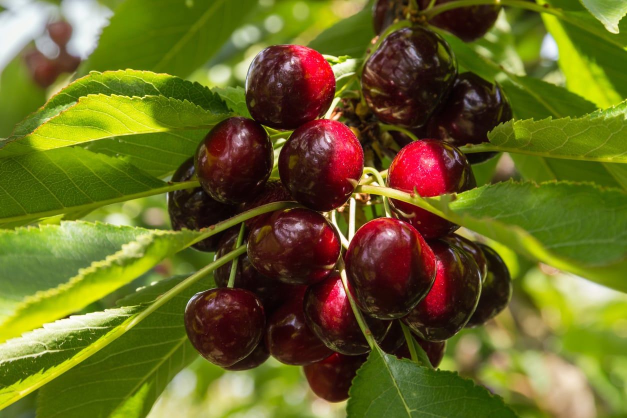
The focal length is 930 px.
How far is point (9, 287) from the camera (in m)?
0.20
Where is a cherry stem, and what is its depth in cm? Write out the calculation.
Pixel: (237, 258)
Edges: (229, 287), (242, 222)
Size in the image = √((242 - 229)² + (287 - 222)²) = 66 px
Real size ≈ 1.7 cm
Distance from the camera = focal length · real size / size in the image = 930 · 1.7 / 66 = 24.0 cm
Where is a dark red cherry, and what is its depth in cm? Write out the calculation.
Pixel: (407, 77)
Edges: (380, 120), (436, 34)
Size in the image = √((436 - 380)² + (120 - 34)²) = 103 px
Real size ≈ 2.8 cm
Distance from the camera = focal length · real size / size in the image = 930 · 2.8 / 103 = 25.3 cm
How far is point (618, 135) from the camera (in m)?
0.23
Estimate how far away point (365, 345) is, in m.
0.24
